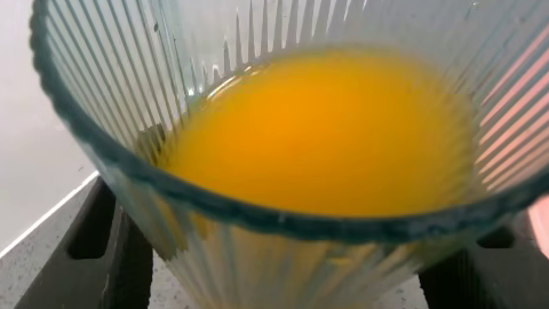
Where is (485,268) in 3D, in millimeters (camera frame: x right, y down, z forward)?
(39, 21, 72)

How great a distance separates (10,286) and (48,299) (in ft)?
1.019

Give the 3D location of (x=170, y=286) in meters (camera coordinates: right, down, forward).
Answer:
(-0.070, 0.089, 0.245)

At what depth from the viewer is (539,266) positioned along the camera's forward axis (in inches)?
2.92

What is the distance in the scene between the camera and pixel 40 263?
0.979 ft

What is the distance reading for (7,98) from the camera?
261 mm

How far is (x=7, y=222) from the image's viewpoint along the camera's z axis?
0.310 meters

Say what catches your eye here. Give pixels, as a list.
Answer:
- liquid (327, 129)
- cup (321, 256)

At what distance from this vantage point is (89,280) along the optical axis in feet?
0.217

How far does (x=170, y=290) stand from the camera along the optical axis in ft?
0.797

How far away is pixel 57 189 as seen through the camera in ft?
1.053

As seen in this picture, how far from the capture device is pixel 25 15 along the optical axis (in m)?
0.242
